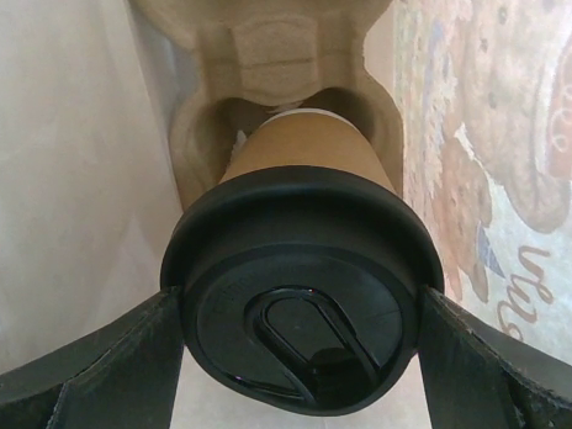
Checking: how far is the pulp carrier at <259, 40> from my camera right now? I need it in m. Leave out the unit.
0.184
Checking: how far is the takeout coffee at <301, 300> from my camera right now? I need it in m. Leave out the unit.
0.129
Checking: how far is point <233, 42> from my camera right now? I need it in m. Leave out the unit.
0.187
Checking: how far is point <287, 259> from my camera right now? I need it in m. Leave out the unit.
0.120
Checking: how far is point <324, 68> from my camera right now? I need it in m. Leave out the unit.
0.188
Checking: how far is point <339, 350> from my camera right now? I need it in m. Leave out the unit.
0.139
